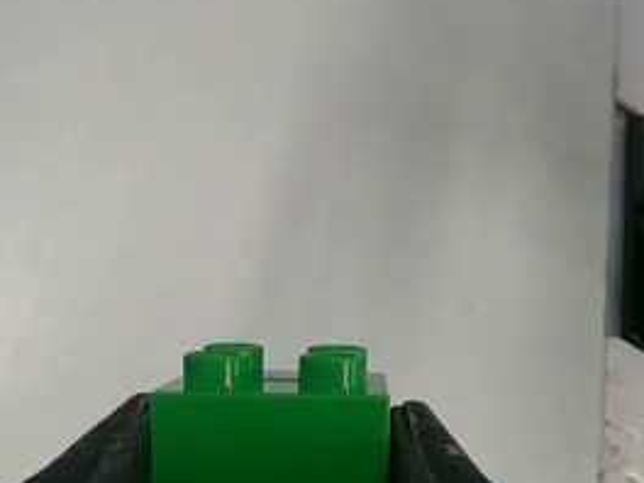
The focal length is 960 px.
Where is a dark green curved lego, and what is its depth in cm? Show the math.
Pixel: (259, 450)
Opposite edges: (151, 436), (385, 442)
Size in pixels = sqrt((385 - 151)**2 + (442 - 436)**2) = 234 px
Actual size ~ 3.1 cm
Depth = focal length * actual size / size in pixels = 960 * 3.1 / 234 = 12.7 cm
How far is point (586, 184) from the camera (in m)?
0.614
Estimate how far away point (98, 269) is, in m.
0.417
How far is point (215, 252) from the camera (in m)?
0.450
